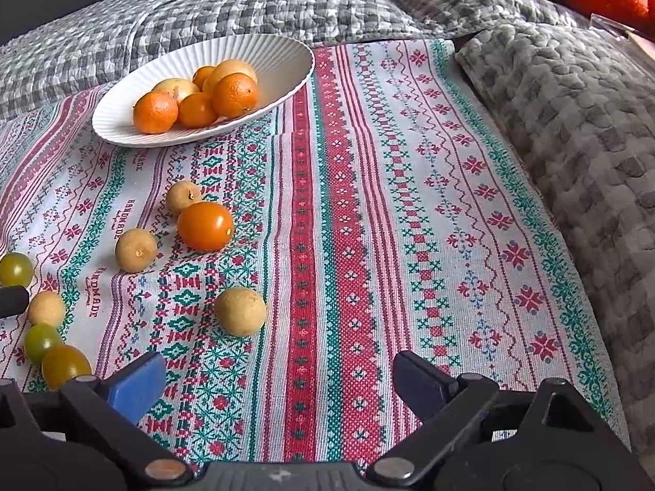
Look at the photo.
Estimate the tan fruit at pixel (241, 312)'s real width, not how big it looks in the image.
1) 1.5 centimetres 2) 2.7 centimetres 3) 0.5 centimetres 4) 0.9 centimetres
2)
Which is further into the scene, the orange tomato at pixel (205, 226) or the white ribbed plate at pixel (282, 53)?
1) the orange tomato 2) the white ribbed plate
2)
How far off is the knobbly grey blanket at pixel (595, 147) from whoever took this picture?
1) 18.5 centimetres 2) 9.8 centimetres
1)
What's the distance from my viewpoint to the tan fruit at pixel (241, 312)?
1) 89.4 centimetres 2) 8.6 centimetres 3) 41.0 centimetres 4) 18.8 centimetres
4)
